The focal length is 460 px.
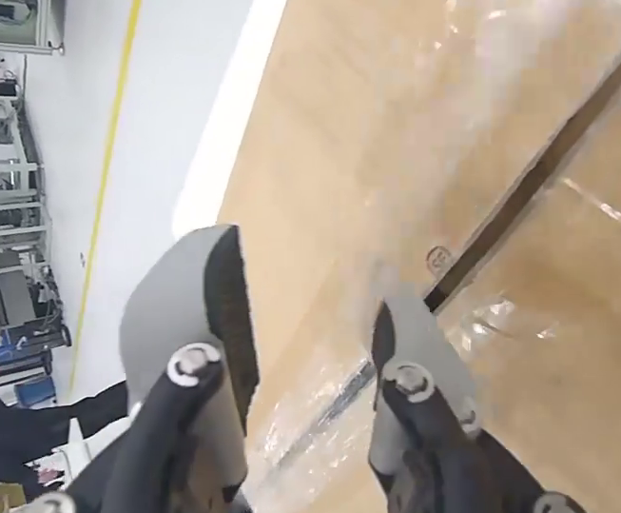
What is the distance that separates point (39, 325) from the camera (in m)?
5.116

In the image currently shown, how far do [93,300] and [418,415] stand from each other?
4.144 meters

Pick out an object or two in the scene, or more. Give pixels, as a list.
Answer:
- dark crack (542, 155)

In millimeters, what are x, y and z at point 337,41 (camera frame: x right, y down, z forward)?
(9, -71, 152)

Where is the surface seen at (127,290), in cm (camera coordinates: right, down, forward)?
(-121.6, 22.8, 300.8)

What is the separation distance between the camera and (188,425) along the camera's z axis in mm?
80

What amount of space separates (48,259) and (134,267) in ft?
9.717

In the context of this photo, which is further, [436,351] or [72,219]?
[72,219]

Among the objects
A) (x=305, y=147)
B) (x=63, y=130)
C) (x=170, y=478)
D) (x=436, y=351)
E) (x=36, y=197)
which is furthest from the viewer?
(x=36, y=197)

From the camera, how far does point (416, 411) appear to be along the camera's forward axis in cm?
8.5

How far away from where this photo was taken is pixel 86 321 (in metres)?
4.121

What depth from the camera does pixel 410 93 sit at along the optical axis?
13.3 centimetres

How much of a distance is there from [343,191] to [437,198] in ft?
0.123

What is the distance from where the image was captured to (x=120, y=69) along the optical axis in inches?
96.55

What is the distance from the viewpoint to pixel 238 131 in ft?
1.711

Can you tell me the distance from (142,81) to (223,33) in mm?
804

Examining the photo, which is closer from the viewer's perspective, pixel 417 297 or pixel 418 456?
pixel 418 456

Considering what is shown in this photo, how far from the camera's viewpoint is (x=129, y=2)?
2.222 metres
